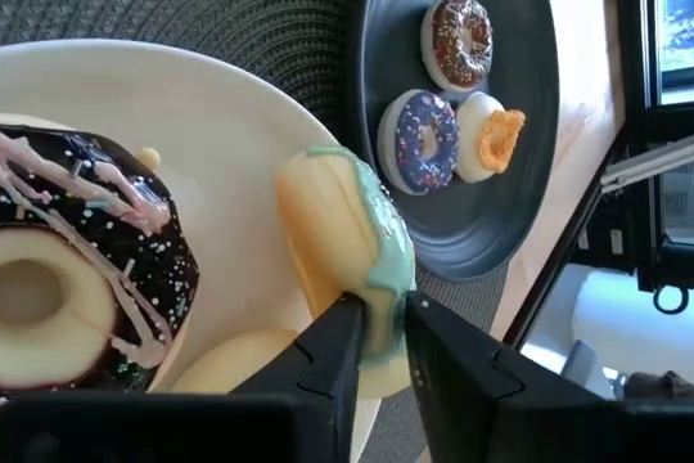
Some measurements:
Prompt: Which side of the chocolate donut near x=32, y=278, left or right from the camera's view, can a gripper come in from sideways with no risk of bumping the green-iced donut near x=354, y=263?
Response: left

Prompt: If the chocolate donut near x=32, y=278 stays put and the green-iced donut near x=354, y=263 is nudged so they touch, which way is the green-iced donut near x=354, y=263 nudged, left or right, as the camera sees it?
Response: left

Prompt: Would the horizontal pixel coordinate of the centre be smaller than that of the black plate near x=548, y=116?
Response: yes

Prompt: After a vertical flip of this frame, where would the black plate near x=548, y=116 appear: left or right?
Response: right

